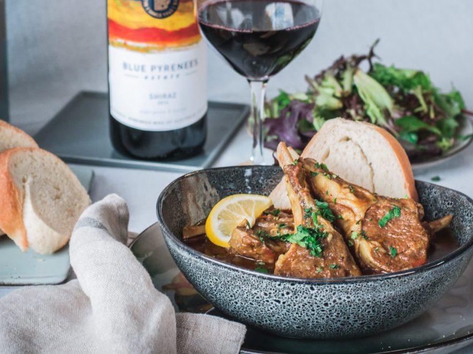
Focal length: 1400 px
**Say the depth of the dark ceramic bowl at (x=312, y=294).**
Roughly 80.3cm.

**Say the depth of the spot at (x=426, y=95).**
Roughly 125.7cm.

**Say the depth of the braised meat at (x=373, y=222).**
Roughly 85.1cm.

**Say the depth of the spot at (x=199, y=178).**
Roughly 92.8cm.

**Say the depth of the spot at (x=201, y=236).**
Roughly 90.5cm.

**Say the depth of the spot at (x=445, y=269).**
Roughly 81.8cm.

